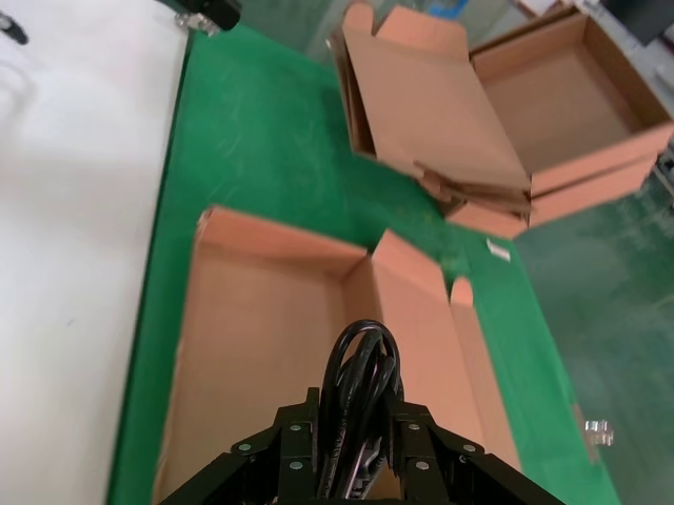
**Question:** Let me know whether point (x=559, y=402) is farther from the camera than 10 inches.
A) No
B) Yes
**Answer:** B)

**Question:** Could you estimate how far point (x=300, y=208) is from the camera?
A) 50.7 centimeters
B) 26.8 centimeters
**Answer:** A)

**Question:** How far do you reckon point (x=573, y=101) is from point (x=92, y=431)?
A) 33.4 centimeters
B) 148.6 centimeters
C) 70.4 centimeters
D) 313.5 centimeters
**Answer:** C)

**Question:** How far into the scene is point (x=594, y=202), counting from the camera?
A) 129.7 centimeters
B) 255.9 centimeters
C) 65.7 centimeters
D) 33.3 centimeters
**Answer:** C)

